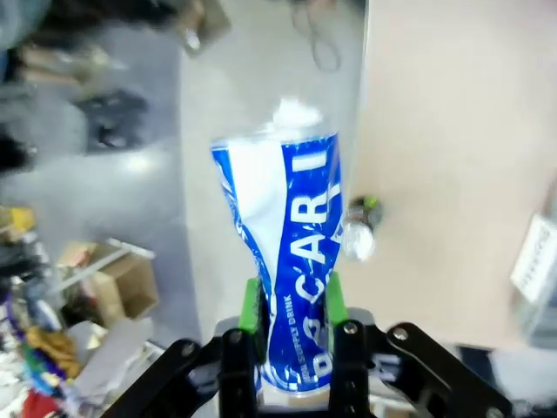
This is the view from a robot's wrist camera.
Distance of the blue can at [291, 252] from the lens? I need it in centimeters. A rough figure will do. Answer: 12 cm
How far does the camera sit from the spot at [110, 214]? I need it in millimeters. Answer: 2098 mm
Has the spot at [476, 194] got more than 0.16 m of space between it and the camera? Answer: yes
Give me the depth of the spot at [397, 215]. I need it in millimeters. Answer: 445 mm
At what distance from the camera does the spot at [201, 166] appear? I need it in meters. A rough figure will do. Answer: 1.64 m
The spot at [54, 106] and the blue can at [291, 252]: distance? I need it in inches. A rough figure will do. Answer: 112 in
